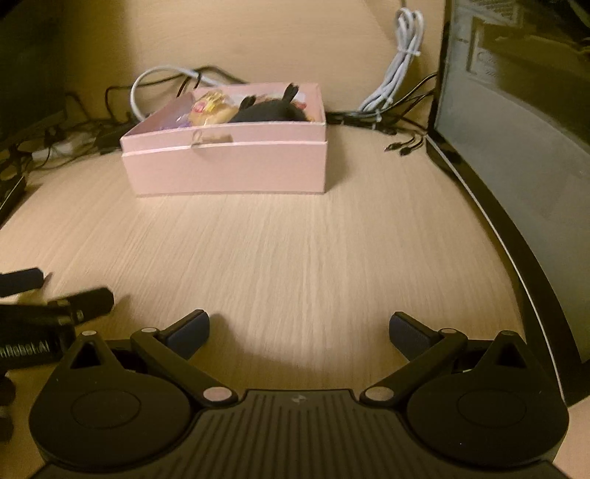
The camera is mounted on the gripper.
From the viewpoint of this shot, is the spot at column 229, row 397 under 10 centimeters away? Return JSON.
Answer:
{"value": true}
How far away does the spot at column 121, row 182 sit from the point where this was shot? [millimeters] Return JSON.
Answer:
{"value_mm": 278}
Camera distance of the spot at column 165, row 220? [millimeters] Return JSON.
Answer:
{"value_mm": 225}
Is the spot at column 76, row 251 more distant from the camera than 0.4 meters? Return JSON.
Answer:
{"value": false}
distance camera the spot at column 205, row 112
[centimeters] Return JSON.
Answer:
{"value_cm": 26.4}
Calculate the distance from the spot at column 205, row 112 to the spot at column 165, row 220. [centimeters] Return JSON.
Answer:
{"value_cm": 13.3}
